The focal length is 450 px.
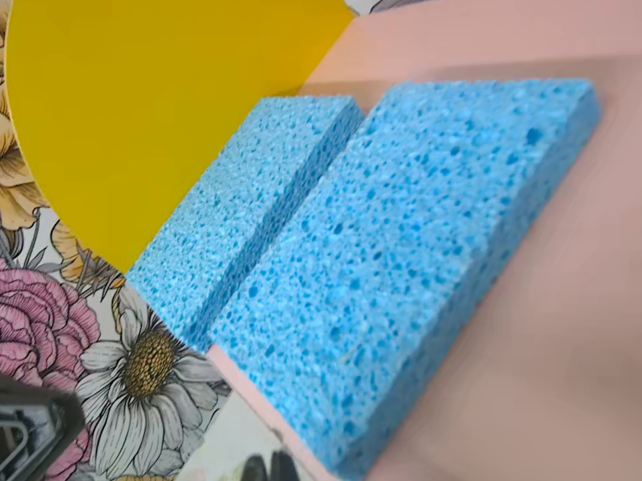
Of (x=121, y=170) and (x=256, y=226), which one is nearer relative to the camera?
(x=256, y=226)

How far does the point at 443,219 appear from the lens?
5.16 inches

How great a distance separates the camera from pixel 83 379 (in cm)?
61.6

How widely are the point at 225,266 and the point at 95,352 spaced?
1.804 ft

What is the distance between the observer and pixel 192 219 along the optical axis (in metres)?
0.214

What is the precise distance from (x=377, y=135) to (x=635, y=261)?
0.088 meters

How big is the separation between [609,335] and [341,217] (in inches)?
3.12

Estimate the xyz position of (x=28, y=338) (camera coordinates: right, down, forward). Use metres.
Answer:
(-0.393, 0.123, 0.556)

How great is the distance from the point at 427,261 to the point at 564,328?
0.034 m

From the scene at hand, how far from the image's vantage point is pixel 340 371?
0.122 m

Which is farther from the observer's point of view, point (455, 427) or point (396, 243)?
point (396, 243)

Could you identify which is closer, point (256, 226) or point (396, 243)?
point (396, 243)

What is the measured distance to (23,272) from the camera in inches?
21.12

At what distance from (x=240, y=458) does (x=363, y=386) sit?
1.984ft

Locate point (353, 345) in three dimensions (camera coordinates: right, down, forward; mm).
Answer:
(8, 27, 124)

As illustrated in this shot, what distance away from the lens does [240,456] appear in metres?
0.648

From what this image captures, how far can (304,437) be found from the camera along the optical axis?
0.118 meters

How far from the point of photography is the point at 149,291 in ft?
0.654

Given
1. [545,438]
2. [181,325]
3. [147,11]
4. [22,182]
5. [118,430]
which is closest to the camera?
[545,438]

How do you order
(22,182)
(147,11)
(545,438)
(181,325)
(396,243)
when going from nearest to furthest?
(545,438), (396,243), (181,325), (147,11), (22,182)

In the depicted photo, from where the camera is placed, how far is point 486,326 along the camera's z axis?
0.122 meters

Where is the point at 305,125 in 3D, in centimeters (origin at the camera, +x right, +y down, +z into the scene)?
(-0.8, -5.0, 20.4)

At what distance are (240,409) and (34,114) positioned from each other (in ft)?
1.955
